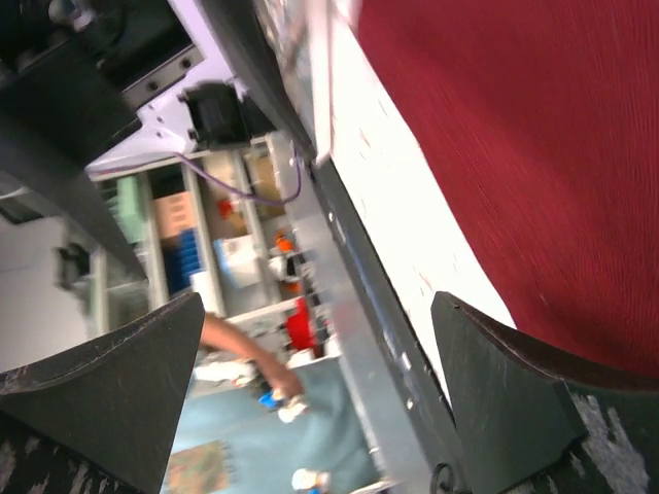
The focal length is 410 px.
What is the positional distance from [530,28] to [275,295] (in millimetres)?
2224

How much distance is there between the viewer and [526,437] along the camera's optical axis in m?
0.078

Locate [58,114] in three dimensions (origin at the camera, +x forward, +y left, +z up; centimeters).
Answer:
(17.5, 12.0, 5.9)

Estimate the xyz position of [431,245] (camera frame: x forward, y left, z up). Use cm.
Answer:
(24.9, -6.1, 0.2)

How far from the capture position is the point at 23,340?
240.9cm

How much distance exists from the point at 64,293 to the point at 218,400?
6.832ft

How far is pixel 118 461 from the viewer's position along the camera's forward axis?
0.092 meters

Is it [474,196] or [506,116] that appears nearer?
[506,116]

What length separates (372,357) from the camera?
536mm

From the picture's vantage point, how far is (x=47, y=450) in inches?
2.73

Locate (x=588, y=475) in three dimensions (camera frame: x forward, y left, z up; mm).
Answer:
(63, -41, -36)

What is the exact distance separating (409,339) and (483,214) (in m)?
0.214

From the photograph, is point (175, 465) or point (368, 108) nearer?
point (368, 108)

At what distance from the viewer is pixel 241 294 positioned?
94.63 inches

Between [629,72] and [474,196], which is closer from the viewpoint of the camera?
[629,72]

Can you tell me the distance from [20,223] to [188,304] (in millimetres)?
3479

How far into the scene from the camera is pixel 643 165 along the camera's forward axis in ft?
0.320

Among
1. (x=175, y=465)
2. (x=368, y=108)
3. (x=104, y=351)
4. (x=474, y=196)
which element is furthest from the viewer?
(x=175, y=465)

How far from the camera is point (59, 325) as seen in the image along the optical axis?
7.986 feet

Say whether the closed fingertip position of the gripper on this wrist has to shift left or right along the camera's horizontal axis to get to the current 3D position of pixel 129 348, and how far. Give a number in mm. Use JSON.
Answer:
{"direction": "left", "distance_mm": 43}

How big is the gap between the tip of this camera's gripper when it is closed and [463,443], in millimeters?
66

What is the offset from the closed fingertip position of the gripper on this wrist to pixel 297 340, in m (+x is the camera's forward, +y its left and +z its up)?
(1.021, 0.096, -0.243)

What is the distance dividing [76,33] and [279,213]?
8.405ft

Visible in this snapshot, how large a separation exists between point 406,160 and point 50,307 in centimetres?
291.4

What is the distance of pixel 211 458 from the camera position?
0.951 m

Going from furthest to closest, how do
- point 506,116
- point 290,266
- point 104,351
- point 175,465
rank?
point 290,266, point 175,465, point 506,116, point 104,351

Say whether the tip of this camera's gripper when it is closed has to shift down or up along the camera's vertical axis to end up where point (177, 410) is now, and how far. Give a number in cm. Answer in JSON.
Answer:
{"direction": "down", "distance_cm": 3.1}
